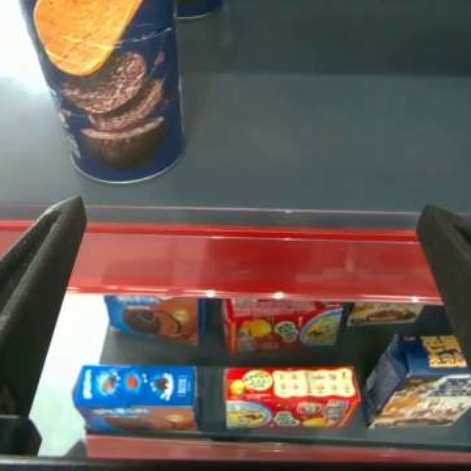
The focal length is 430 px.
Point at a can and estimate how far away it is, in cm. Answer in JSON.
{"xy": [105, 45], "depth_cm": 17.9}
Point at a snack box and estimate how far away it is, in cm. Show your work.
Position in the image: (285, 398)
Edge pixels: (226, 397), (359, 397)
Size in the image = 359 − 226 = 133 px
Physical size ≈ 14.4 cm
Depth = focal length × physical size ÷ size in the image = 430 × 14.4 ÷ 133 = 46.6 cm
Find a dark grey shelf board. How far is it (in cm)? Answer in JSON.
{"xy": [376, 109], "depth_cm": 27.1}
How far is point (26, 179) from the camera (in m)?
0.235
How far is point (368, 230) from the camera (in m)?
0.211
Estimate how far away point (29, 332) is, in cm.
9.2
